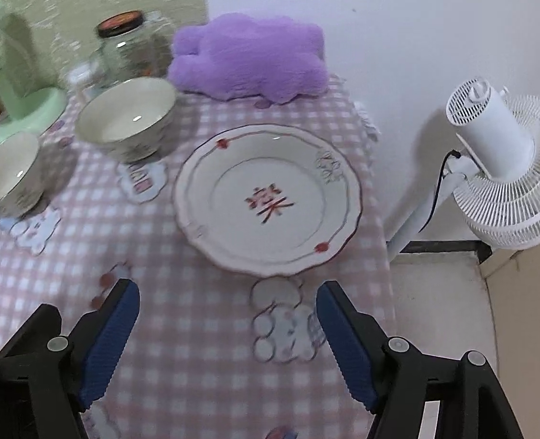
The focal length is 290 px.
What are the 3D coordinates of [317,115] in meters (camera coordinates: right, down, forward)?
(0.068, -0.140, 0.380)

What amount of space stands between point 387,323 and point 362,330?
0.178 metres

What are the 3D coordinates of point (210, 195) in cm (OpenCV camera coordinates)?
(-6.1, -2.4, 29.3)

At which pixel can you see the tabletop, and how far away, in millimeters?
(182,383), 205 millimeters

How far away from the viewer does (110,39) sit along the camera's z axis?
11.42 inches

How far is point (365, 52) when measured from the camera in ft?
1.393

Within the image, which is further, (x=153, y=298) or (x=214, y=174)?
(x=214, y=174)

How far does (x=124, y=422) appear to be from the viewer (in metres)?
0.180

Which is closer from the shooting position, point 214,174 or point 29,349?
point 29,349

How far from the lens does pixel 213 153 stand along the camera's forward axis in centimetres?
30.1

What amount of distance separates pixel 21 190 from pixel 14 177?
8.9 cm

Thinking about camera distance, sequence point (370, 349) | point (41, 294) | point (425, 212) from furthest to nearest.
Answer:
point (425, 212) → point (41, 294) → point (370, 349)

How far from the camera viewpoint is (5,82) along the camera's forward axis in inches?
12.16

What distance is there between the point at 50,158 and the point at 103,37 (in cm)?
19.5

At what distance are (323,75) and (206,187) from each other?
0.234m

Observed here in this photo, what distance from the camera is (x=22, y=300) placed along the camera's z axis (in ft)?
0.741

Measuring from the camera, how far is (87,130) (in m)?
0.283

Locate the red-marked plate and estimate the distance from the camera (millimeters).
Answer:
(270, 199), 299 millimeters

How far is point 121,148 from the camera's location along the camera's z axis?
0.268 m
